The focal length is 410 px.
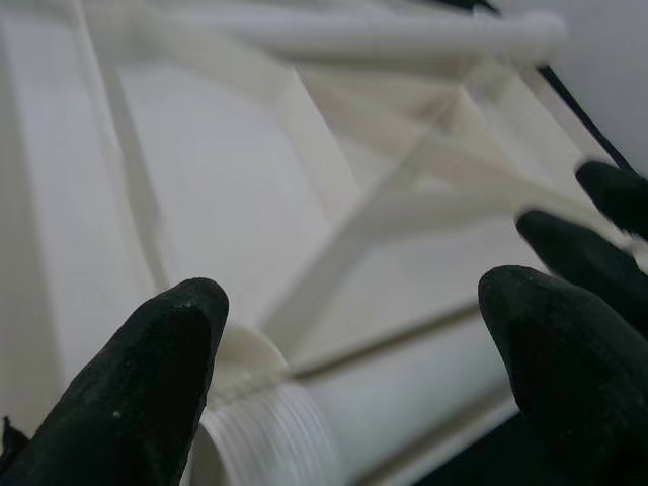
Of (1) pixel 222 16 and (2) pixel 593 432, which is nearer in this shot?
(2) pixel 593 432

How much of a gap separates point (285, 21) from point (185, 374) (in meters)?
0.289

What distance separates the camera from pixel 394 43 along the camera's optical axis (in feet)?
1.117

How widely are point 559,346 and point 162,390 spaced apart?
0.066 meters

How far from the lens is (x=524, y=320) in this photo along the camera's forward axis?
0.260 feet

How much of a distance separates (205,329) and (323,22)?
28.8 centimetres

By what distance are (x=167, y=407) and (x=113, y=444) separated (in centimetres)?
1.2

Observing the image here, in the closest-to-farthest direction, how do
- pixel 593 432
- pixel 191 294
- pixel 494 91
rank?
pixel 593 432, pixel 191 294, pixel 494 91

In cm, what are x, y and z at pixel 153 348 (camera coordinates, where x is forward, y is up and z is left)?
(6.9, -1.8, 2.9)

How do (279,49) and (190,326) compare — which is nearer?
(190,326)

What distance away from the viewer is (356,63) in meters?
0.334

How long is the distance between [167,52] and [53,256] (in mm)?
165

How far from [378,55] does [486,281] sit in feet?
0.950

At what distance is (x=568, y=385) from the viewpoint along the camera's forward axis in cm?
6.6

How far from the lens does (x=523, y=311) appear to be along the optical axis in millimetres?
80

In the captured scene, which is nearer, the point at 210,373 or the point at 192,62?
the point at 210,373

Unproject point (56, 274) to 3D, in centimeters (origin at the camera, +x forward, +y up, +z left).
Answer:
(17.5, -1.5, 11.5)

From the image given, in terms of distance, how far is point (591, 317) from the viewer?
6.7 cm

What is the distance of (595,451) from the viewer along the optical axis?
2.38 inches

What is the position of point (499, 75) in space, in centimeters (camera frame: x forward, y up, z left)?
(44.0, 17.7, -18.4)

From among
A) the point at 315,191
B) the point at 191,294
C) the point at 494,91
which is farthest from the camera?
the point at 494,91

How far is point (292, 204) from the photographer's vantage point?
0.255 meters

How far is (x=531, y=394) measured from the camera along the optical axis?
78 millimetres
